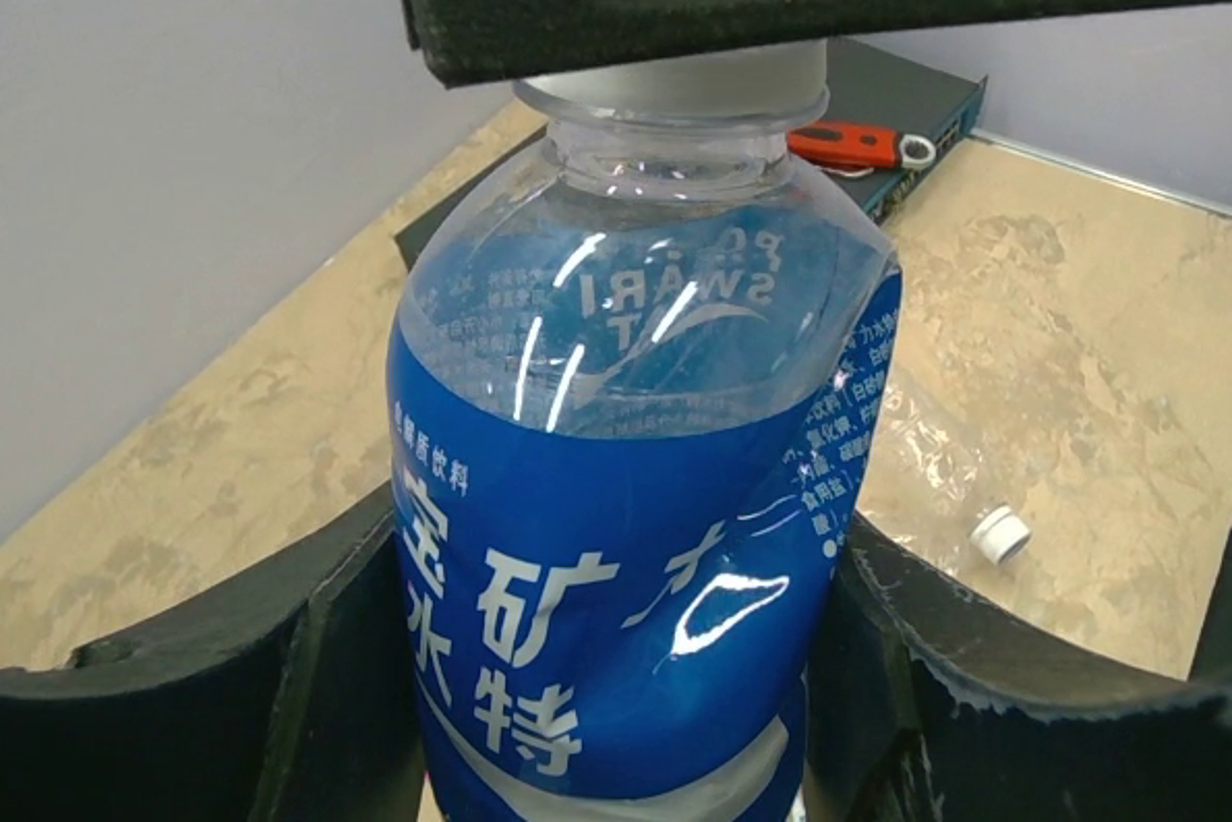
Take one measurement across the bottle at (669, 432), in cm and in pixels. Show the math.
Actual size ≈ 5.2 cm
Edge pixels: (397, 436), (871, 430)
Size in the image = √((871 - 397)² + (436 - 430)²) = 474 px
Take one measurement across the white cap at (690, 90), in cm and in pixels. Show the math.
Actual size ≈ 2.5 cm
Edge pixels: (575, 103), (824, 75)
Size in the image = √((824 - 575)² + (103 - 75)²) = 251 px
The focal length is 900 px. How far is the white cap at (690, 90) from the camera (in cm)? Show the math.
Distance = focal length × actual size / size in the image = 900 × 2.5 / 251 = 9.0 cm
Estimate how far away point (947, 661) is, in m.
0.070
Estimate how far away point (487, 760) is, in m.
0.096
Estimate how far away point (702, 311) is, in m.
0.086
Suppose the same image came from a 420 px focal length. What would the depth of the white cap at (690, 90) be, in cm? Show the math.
Distance = focal length × actual size / size in the image = 420 × 2.5 / 251 = 4.2 cm
